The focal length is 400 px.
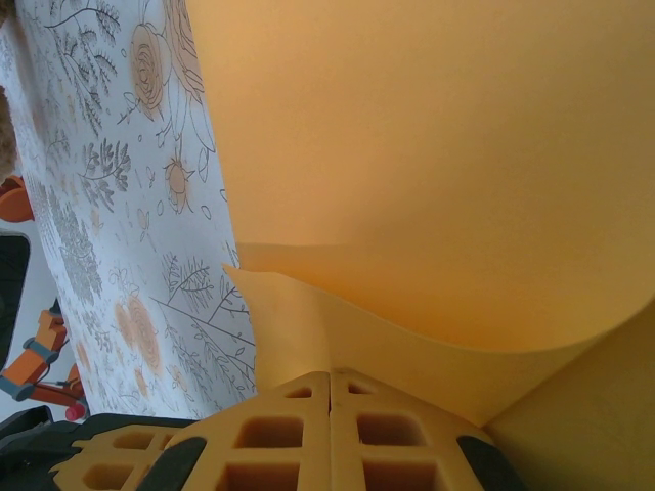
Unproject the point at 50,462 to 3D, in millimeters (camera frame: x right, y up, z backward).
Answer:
(-72, -57, -104)

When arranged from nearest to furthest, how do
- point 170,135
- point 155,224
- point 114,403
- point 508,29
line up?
point 508,29 → point 170,135 → point 155,224 → point 114,403

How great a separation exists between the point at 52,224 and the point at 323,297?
1.275 feet

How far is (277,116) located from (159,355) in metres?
0.17

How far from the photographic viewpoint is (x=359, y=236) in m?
0.08

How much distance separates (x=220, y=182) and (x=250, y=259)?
0.078 ft

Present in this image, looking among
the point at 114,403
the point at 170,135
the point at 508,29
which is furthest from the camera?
the point at 114,403

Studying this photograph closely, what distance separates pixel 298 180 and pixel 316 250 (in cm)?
1.5

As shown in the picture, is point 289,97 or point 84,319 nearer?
point 289,97

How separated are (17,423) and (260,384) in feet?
0.29

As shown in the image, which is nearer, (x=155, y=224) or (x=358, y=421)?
(x=358, y=421)

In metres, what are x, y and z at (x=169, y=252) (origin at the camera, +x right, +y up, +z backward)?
(-0.063, -0.003, -0.158)

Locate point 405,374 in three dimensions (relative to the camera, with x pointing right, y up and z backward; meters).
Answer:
(0.014, -0.024, -0.075)

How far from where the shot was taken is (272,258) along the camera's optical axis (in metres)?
0.10

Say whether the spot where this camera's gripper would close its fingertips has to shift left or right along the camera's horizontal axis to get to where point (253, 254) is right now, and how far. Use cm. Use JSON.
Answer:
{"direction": "left", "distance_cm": 2.1}

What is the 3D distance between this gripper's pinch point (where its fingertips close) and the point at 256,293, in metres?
0.03

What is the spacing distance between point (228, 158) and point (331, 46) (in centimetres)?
4.7

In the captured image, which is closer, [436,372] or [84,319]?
[436,372]

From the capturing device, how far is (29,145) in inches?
14.49

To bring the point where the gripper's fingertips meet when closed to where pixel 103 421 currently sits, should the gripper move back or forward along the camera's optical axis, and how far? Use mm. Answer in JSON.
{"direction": "forward", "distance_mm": 32}

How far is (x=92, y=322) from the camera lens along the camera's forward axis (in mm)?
341

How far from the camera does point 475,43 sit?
52 mm

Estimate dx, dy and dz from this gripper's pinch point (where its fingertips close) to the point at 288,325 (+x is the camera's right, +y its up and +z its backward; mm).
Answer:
(-11, 14, -7)

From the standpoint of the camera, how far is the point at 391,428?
0.239 feet

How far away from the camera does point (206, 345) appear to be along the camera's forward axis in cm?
15.3

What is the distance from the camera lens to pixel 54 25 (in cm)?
20.5

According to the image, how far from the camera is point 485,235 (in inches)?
2.30
